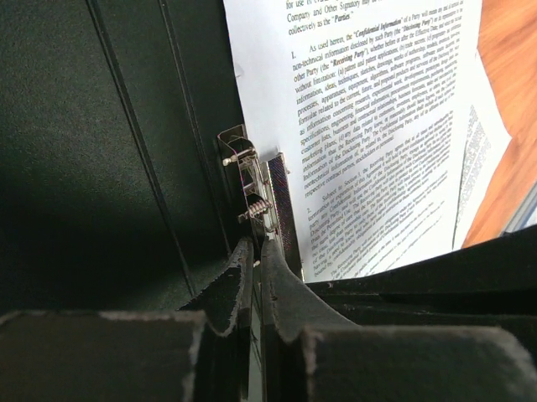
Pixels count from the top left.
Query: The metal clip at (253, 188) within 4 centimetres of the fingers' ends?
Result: Yes
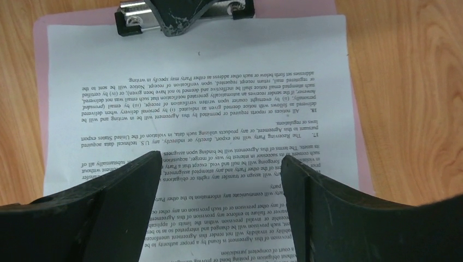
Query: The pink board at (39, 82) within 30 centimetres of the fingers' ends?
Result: Yes
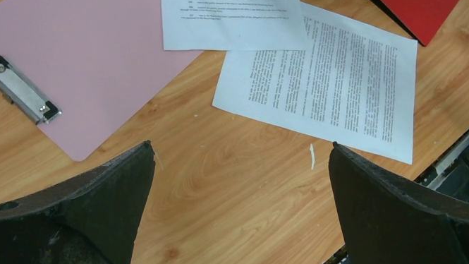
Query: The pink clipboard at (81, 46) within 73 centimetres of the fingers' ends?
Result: Yes
